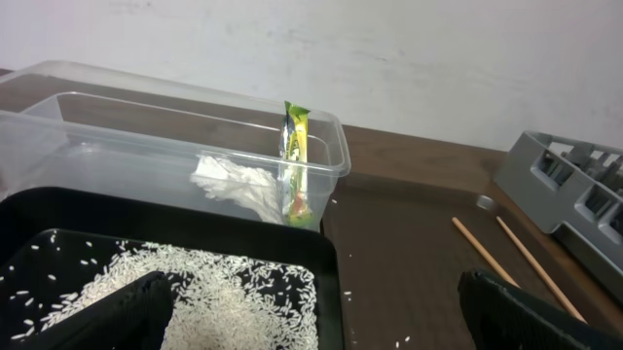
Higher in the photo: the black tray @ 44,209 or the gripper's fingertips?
the black tray @ 44,209
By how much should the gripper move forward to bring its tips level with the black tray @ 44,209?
6.0 inches
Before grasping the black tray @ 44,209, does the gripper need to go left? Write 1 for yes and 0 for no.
1
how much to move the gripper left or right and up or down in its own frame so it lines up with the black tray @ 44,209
9.0 inches to the left, 2.8 inches down
